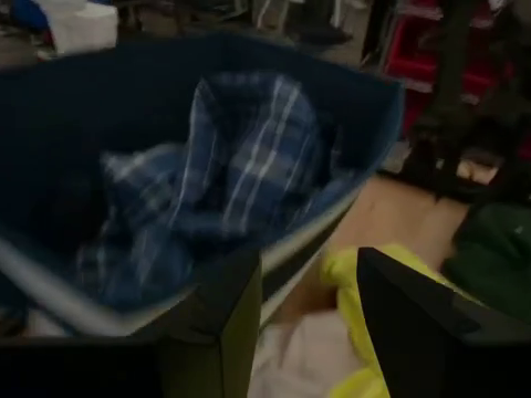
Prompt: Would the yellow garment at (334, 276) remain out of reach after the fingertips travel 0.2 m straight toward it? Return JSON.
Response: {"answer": true}

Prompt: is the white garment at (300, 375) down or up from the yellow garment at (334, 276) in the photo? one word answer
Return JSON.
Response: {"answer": "down"}

